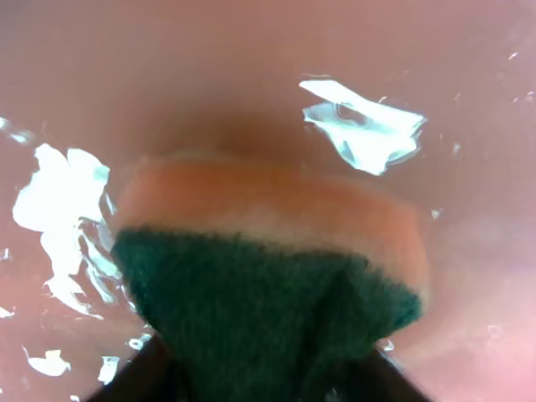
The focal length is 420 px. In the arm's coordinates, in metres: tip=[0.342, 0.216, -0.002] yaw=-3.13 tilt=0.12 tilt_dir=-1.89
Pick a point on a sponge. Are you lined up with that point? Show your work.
Sponge: pixel (268, 253)
Where the gripper would land: (255, 325)
Offset right in the image ~ 0.002 m
Offset up in the image ~ 0.026 m
Image right, in the arm's axes = (cos(yaw), sin(yaw)) = (cos(-3.13), sin(-3.13)) = (-1.000, -0.012)
Image up, in the arm's axes = (-sin(yaw), cos(yaw)) = (0.012, -1.000)
Move = offset right * image right + offset up * image up = 0.002 * (-1.000, -0.012) + 0.026 * (0.012, -1.000) = (-0.002, -0.026) m
New position = tip + move = (0.342, 0.216) + (-0.002, -0.026) = (0.340, 0.190) m
Distance to move = sqrt((-0.002)**2 + (-0.026)**2) = 0.026 m
Lined up (within 0.02 m)? 0.026 >= 0.02, so no
